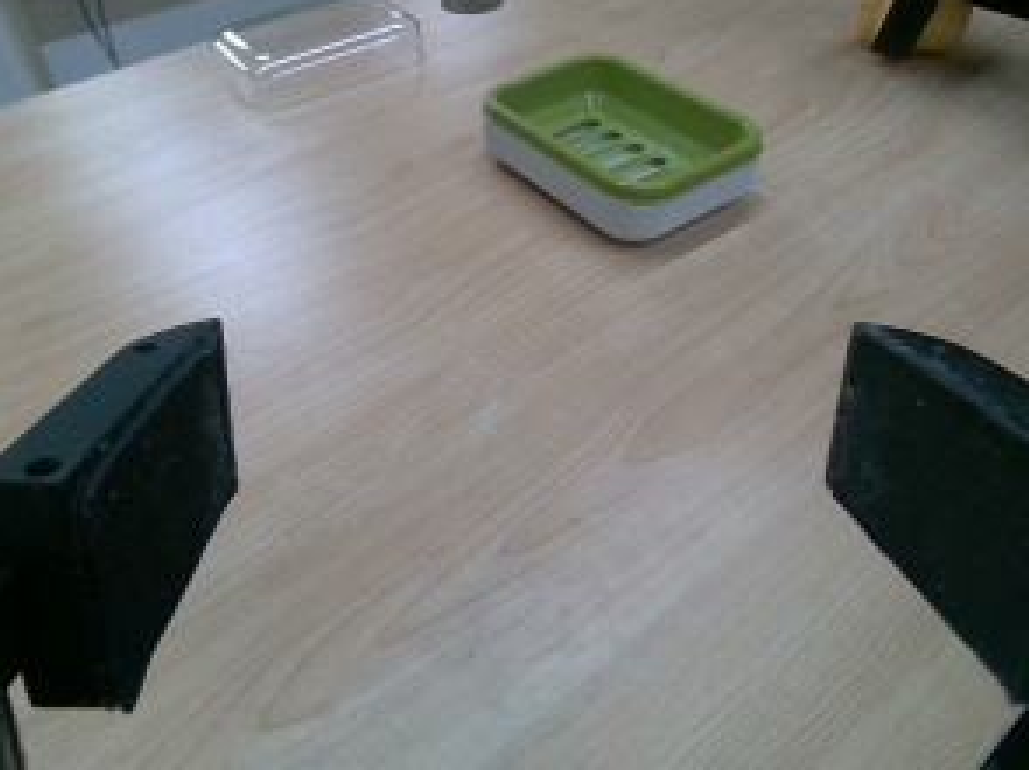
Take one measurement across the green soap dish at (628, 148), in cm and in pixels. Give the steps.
Physical size ≈ 13.7 cm
Edges: (495, 88), (729, 200)
Apparent size = √((729 − 495)² + (200 − 88)²) = 259 px
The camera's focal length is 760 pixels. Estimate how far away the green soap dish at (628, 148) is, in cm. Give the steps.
Distance from the camera = focal length × physical size / apparent size = 760 × 13.7 / 259 = 40.2 cm
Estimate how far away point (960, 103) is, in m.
0.43
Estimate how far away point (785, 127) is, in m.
0.43
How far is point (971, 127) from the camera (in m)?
0.42
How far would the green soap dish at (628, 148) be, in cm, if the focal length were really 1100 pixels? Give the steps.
Distance from the camera = focal length × physical size / apparent size = 1100 × 13.7 / 259 = 58.2 cm
